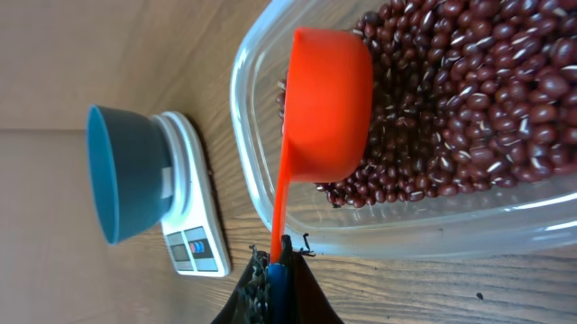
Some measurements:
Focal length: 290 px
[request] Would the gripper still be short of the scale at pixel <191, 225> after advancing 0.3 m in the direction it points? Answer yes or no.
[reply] no
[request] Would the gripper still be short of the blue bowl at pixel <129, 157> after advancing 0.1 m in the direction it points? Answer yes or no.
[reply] yes
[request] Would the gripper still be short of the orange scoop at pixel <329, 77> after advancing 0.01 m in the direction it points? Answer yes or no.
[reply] yes
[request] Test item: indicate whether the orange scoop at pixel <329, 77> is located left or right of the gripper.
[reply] I'm going with right.
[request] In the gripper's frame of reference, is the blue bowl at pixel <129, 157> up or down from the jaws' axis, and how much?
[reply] In the gripper frame, the vertical correction needed to align with the blue bowl at pixel <129, 157> is 49 mm down.
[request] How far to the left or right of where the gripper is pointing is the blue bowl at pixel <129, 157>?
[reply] About 160 mm to the left.
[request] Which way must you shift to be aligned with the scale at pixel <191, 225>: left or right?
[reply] The scale at pixel <191, 225>? left.
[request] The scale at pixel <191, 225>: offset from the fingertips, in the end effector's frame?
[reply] The TCP reaches the scale at pixel <191, 225> after a tool-frame translation of 118 mm to the left, 150 mm down and 221 mm forward.
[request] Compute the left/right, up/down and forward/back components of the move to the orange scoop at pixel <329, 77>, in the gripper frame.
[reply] It's 15 mm to the right, 55 mm up and 33 mm forward.
